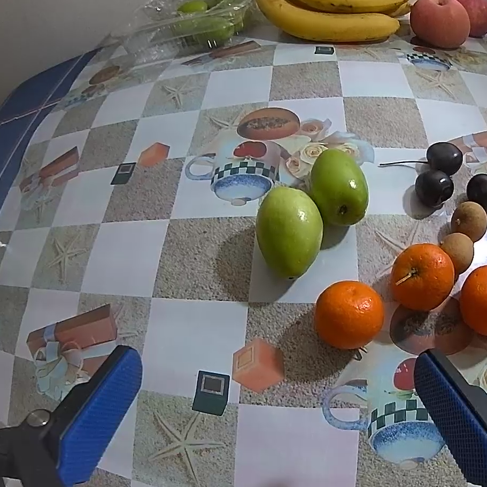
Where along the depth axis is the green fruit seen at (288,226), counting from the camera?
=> That's 17.9 centimetres.
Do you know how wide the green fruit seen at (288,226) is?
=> 3.8 centimetres, roughly.
